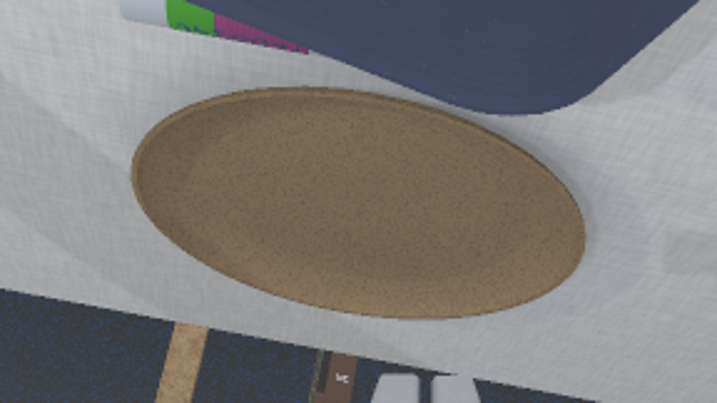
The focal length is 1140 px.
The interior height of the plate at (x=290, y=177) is 11 millimeters.
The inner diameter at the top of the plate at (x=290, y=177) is 205 millimeters.
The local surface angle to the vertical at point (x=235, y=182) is 90°.
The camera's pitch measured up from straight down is 61°.
